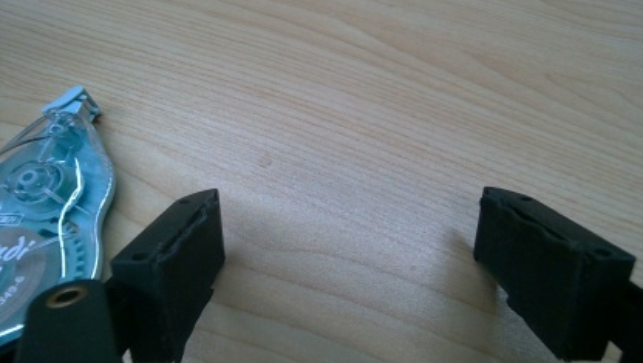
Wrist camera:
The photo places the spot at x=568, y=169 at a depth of 120mm.
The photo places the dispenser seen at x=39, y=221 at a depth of 96mm.
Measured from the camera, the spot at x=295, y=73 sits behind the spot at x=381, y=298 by 45mm.
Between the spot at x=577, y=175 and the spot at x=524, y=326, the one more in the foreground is the spot at x=524, y=326.
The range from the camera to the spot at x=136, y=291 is 59mm.
